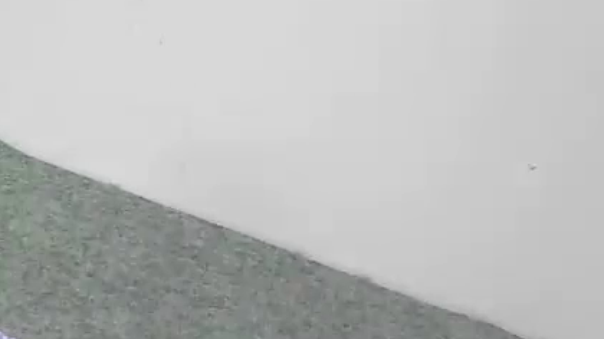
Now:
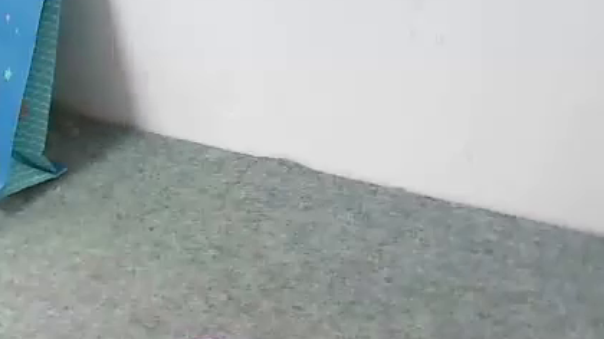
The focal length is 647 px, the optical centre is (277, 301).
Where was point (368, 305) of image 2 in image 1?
[65, 298]
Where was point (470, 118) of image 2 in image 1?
[188, 128]
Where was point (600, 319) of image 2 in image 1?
[284, 327]
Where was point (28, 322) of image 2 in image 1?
out of view
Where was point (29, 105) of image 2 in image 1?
out of view
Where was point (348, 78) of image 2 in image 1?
[69, 64]
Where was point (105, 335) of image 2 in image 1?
out of view
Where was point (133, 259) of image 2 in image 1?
out of view
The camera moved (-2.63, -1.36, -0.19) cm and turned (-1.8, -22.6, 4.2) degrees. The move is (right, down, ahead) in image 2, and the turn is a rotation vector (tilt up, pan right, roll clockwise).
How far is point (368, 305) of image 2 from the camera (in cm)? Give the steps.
Same point in image 1: (65, 298)
Lens distortion: small
With the camera's turn undone = (65, 298) rotated by (1.8, 22.6, -4.2) degrees = (327, 284)
Shift in x = 327 - 368 = -41 px
Pixels from centre = 327 - 277 = 50 px
Depth = (focal length * move right - pixels from centre * move ahead) / shift = (647 * (-2.63) - 50 * (-0.19)) / (-41) = (-1701.61 - (-9.5)) / (-41) = -1692.11 / (-41) = 41.3 cm
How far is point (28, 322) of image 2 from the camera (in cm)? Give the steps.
Same point in image 1: out of view, so can't triangulate
Depth by eye ≈ 42.9 cm
